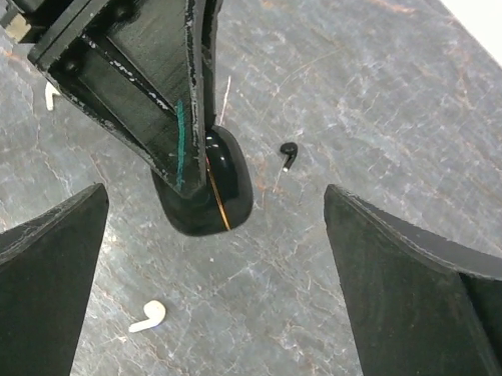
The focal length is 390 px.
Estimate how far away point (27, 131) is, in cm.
37.9
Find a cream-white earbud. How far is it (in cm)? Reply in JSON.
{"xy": [154, 308], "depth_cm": 32.0}
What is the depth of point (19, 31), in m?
0.14
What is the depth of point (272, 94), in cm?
44.8
